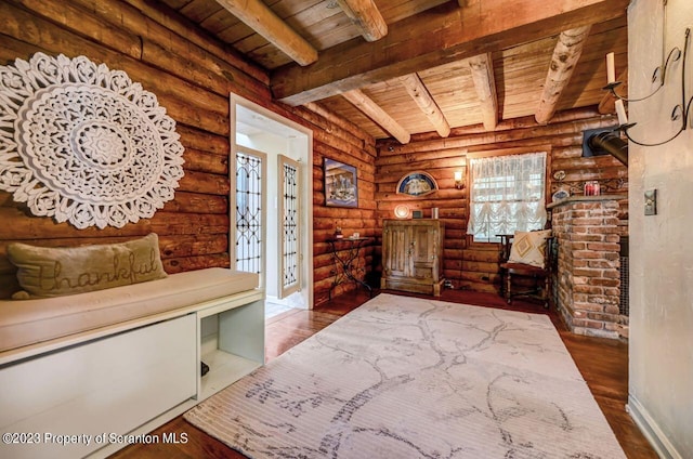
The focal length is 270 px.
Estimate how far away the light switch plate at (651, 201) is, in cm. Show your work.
Opposite edges: (650, 189), (650, 216)
Physical size ≈ 13.4 cm
Apparent size = 216 - 189 = 27 px
Distance from the camera = focal length × physical size / apparent size = 270 × 13.4 / 27 = 134.0 cm
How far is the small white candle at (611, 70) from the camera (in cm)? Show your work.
Opposite edges: (610, 52), (611, 84)
Physical size ≈ 16.0 cm
Apparent size = √((611 - 610)² + (84 - 52)²) = 32 px
Distance from the camera = focal length × physical size / apparent size = 270 × 16.0 / 32 = 135.0 cm
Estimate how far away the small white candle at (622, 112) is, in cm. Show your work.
Opposite edges: (618, 99), (624, 124)
Physical size ≈ 13.7 cm
Apparent size = √((624 - 618)² + (124 - 99)²) = 26 px
Distance from the camera = focal length × physical size / apparent size = 270 × 13.7 / 26 = 142.3 cm
